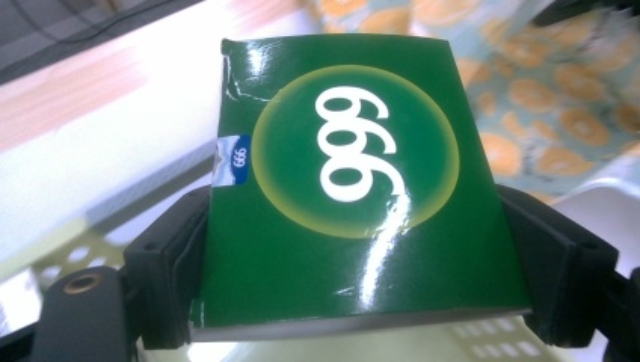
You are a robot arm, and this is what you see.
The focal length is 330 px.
1. Quick one: pixel column 589, row 325 or pixel column 49, row 124, which is farther out from the camera?
pixel column 49, row 124
2. Give me the range from the camera to pixel column 209, row 288. (Unit: cm)
6.3 centimeters
3. What's the camera depth reading for pixel column 544, row 128? (Unit: cm)
31.3 centimeters
4. Estimate the camera's range to the glossy green box @ column 355, row 187. (Unit: cm)
7.2 centimeters
5. How far back from the lens is pixel column 49, row 20? (Unit: cm)
122.8 centimeters
6. What is the distance between the camera and pixel column 569, row 145? (Unit: cm)
30.6 centimeters
7. What depth would a depth sensor at the camera report for pixel column 403, row 86? (Unit: cm)
8.5 centimeters
